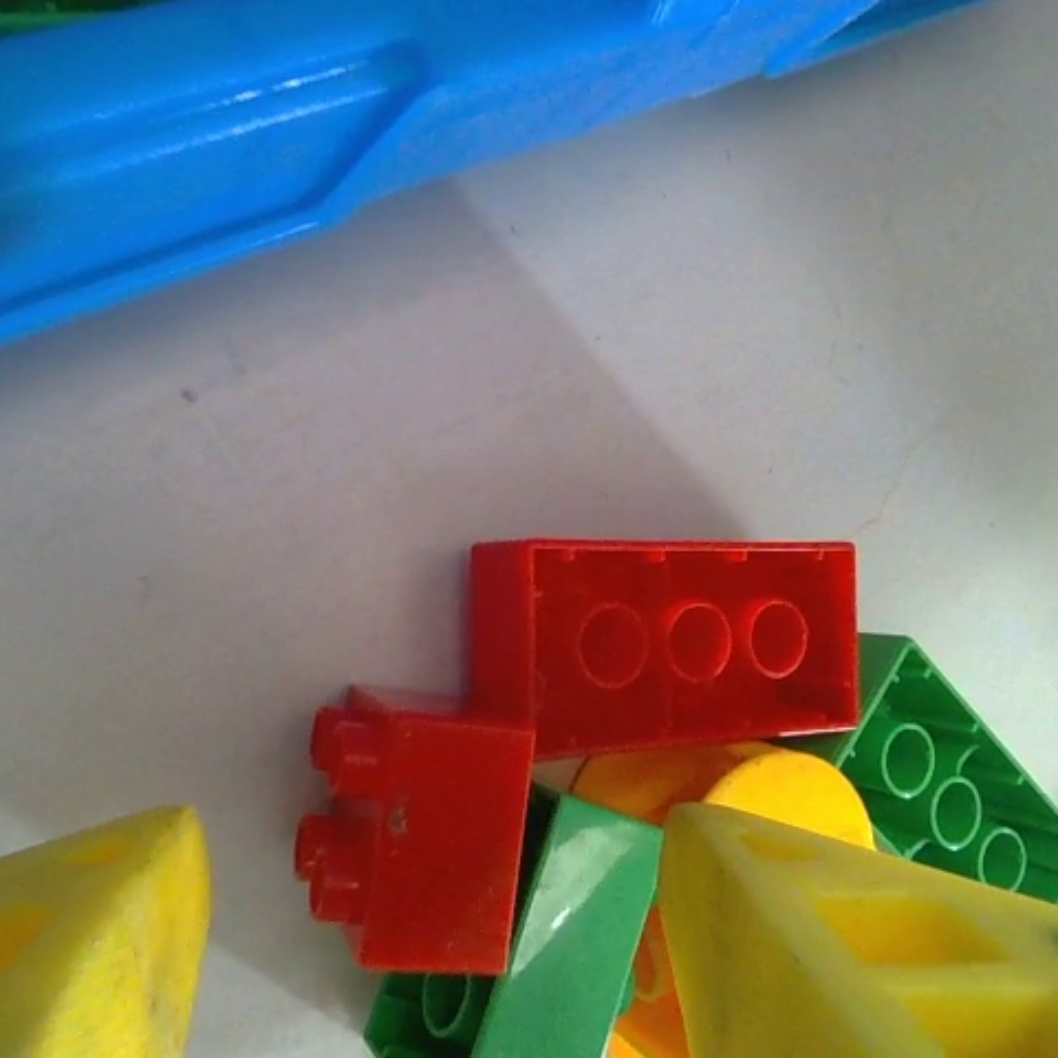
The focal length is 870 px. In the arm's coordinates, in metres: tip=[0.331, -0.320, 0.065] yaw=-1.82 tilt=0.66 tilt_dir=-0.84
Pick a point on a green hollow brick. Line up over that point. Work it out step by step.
Green hollow brick: pixel (955, 805)
Going straight down, the gripper lands at: (390, 822)
Offset right in the image ≈ 0.115 m
Offset up in the image ≈ -0.012 m
Image right, in the arm's axes = (cos(yaw), sin(yaw)) = (cos(-1.82), sin(-1.82)) = (-0.247, -0.969)
Image up, in the arm's axes = (-sin(yaw), cos(yaw)) = (0.969, -0.247)
Move = offset right × image right + offset up × image up = 0.115 × (-0.247, -0.969) + (-0.012) × (0.969, -0.247) = (-0.040, -0.108) m
New position = tip + move = (0.331, -0.320) + (-0.040, -0.108) = (0.291, -0.428) m
Length of the move = √((-0.040)² + (-0.108)²) = 0.115 m
Lined up to begin with (within 0.02 m)? 0.115 ≥ 0.02, so no
